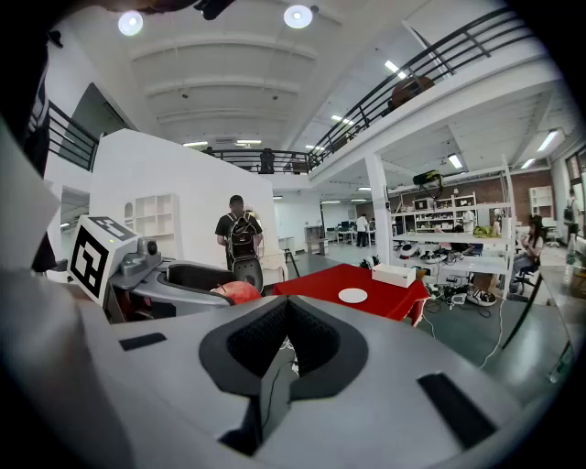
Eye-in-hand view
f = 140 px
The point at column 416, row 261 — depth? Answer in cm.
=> Maybe 184.4 centimetres.
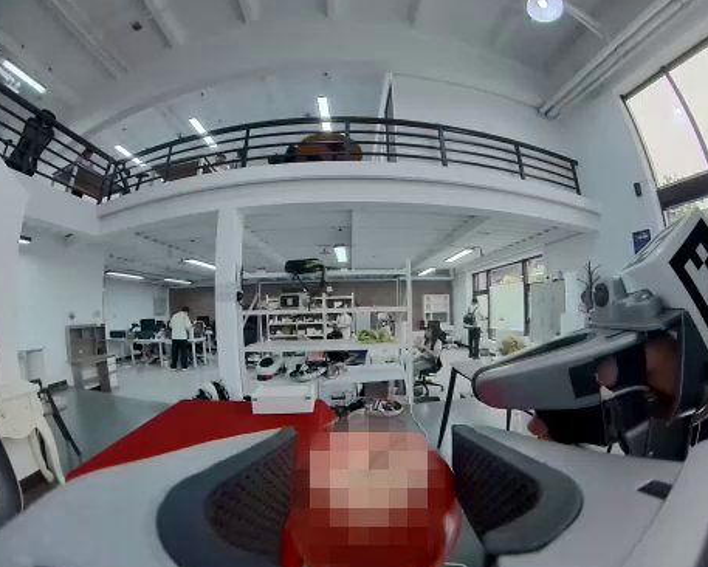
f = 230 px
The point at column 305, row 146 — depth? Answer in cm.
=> Maybe 299.2 centimetres.
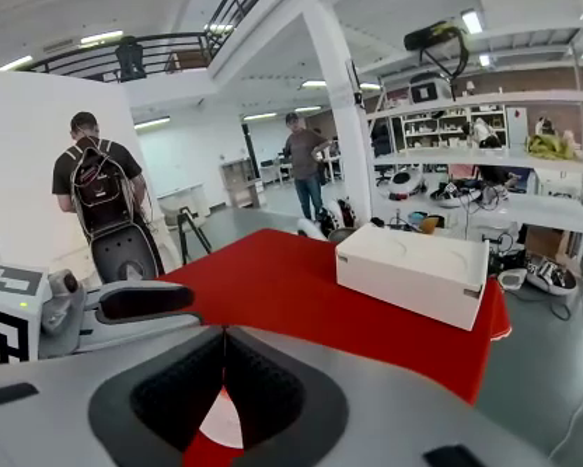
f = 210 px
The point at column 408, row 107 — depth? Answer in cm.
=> Maybe 162.0 centimetres.
